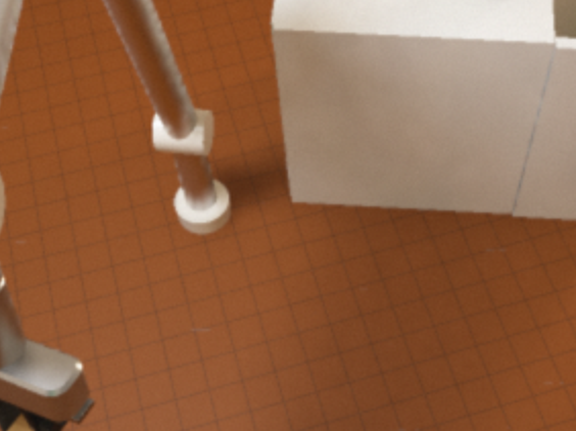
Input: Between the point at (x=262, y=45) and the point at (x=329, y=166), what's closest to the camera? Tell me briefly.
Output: The point at (x=329, y=166) is closer.
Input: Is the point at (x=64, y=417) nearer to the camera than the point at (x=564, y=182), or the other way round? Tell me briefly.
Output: That's the point at (x=64, y=417).
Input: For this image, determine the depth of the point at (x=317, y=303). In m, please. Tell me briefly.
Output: Somewhere near 1.21m.
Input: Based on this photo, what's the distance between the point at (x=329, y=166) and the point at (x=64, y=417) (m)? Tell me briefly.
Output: Just about 0.61m.
